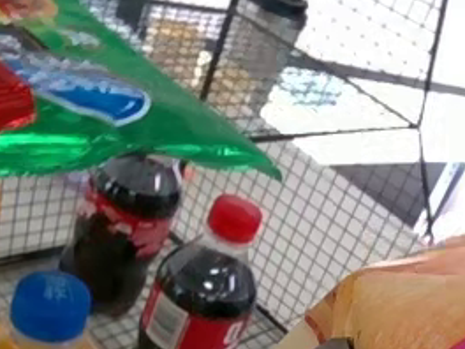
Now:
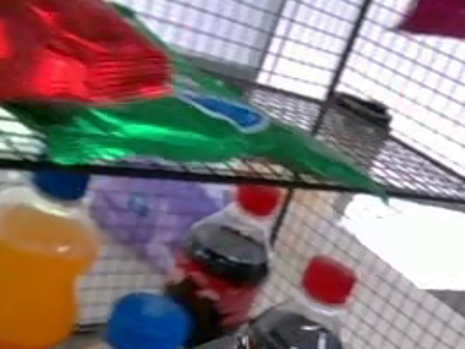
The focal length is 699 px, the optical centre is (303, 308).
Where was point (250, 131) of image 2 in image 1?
[125, 122]
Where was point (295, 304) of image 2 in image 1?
[204, 240]
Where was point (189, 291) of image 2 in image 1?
[101, 226]
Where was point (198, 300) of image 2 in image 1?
[111, 235]
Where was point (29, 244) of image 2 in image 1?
out of view
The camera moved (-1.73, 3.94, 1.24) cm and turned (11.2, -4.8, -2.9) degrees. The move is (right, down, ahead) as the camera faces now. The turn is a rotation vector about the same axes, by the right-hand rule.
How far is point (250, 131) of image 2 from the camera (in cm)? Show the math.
Match in image 1: (125, 122)
Lens distortion: small
With the camera's turn undone = (125, 122) rotated by (-11.2, 4.8, 2.9) degrees = (197, 258)
Shift in y = 258 - 131 = 127 px
Pixels from centre = 258 - 308 = -50 px
Depth = (focal length · move down - pixels from centre · move ahead) / shift = (699 · 3.94 - (-50) · 1.24) / 127 = (2754.06 - (-62)) / 127 = 2816.06 / 127 = 22.2 cm
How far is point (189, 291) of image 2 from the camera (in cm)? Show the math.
Match in image 1: (101, 226)
Lens distortion: small
With the camera's turn undone = (101, 226) rotated by (-11.2, 4.8, 2.9) degrees = (165, 355)
Shift in y = 355 - 291 = 64 px
Pixels from centre = 355 - 308 = 47 px
Depth = (focal length · move down - pixels from centre · move ahead) / shift = (699 · 3.94 - 47 · 1.24) / 64 = (2754.06 - 58.28) / 64 = 2695.78 / 64 = 42.1 cm
